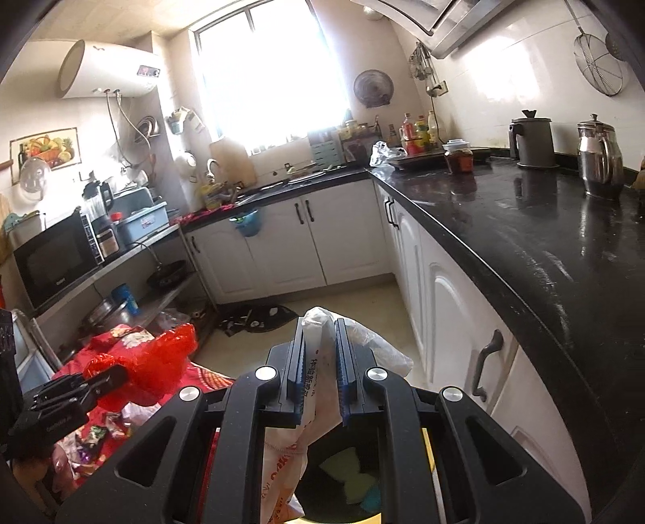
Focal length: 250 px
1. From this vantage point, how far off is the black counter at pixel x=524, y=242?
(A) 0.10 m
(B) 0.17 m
(B)
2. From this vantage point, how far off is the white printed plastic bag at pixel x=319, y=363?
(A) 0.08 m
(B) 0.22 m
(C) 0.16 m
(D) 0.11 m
(D)
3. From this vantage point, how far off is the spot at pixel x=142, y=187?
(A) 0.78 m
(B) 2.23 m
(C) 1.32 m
(C)
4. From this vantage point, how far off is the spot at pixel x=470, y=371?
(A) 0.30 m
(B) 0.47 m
(A)
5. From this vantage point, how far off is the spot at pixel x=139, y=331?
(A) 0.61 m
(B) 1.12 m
(A)
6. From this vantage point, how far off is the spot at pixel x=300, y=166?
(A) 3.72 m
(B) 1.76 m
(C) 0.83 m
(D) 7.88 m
(B)
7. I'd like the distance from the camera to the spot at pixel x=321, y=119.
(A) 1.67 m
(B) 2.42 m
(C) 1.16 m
(A)
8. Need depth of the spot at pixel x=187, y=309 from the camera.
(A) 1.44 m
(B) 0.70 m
(A)
